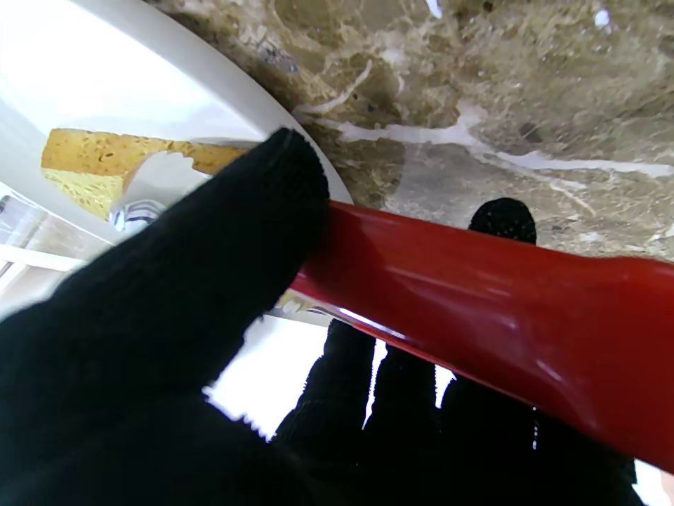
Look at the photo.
Looking at this photo, what's the depth of point [654, 172]? Answer: About 13.3 cm.
How far is the white round plate at [14, 76] to point [265, 228]? Answer: About 21.2 cm.
Which one is closer up, point [596, 29] or the white round plate at [14, 76]? Answer: Point [596, 29].
Does the gap between the lens and point [189, 60] exceed 20 cm? Answer: No.
Guess how far point [265, 228] is from the lens. Answer: About 7.4 cm.
Where along the depth axis is point [118, 86], counting from the camera? Answer: About 18.5 cm.
So is point [174, 23] further from the camera than 5.5 cm, would you say? Answer: Yes.
